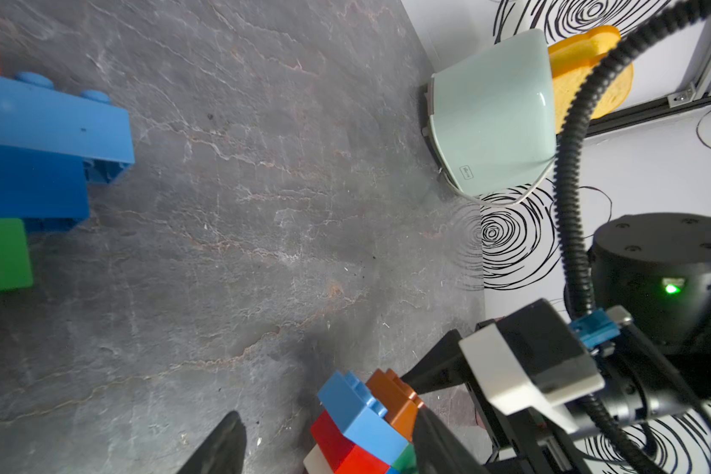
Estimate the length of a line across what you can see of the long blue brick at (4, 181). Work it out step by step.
Real size ≈ 1.9 cm
Opposite edges: (0, 217), (9, 147)
Size in pixels = √((9 − 0)² + (217 − 147)²) = 71 px
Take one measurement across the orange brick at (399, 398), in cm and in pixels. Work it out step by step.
Real size ≈ 2.1 cm
Opposite edges: (387, 411), (411, 388)
Size in pixels = √((411 − 387)² + (411 − 388)²) = 33 px
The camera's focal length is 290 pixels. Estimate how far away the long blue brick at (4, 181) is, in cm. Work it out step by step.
Depth = focal length × real size / size in pixels = 290 × 1.9 / 71 = 7.8 cm
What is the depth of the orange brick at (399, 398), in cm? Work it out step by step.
Depth = focal length × real size / size in pixels = 290 × 2.1 / 33 = 18.5 cm
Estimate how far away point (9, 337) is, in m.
0.10
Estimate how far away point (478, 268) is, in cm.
70.7
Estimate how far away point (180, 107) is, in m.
0.15
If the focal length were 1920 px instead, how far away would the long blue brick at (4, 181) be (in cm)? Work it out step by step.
Depth = focal length × real size / size in pixels = 1920 × 1.9 / 71 = 51.4 cm
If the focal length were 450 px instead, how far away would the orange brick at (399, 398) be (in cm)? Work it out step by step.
Depth = focal length × real size / size in pixels = 450 × 2.1 / 33 = 28.6 cm
